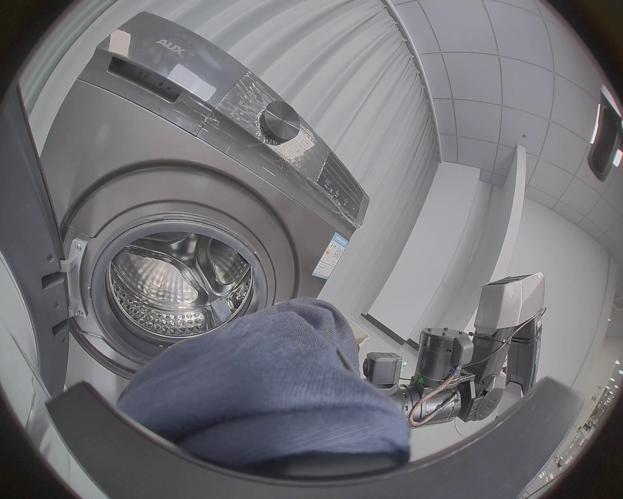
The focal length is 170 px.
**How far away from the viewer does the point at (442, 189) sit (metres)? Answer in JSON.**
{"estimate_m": 2.142}

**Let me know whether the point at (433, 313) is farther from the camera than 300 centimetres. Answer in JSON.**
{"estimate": false}

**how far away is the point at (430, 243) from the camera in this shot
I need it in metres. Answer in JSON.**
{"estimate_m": 2.070}

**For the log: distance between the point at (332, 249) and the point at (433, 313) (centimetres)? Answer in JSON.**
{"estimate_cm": 244.6}

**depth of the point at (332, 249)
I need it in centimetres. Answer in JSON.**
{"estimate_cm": 38.7}

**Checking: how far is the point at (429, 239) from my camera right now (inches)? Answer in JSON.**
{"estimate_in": 82.5}

